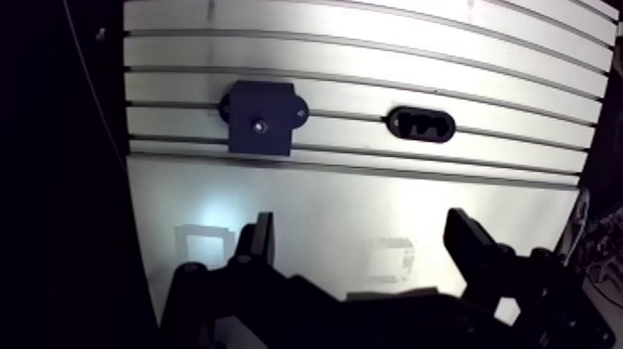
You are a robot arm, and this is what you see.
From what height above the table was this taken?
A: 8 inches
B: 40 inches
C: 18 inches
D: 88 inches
C
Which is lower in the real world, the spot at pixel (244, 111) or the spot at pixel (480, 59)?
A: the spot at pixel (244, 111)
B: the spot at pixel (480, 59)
B
